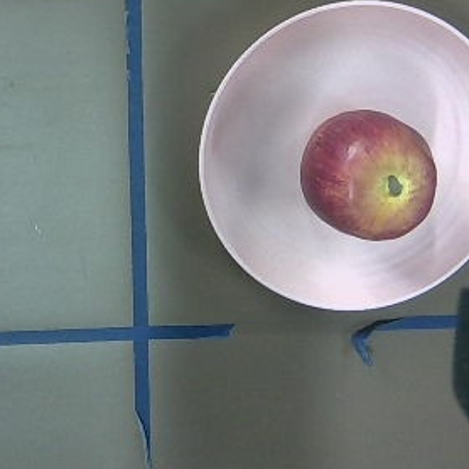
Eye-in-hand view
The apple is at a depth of 17 inches.
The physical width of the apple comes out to 3 inches.
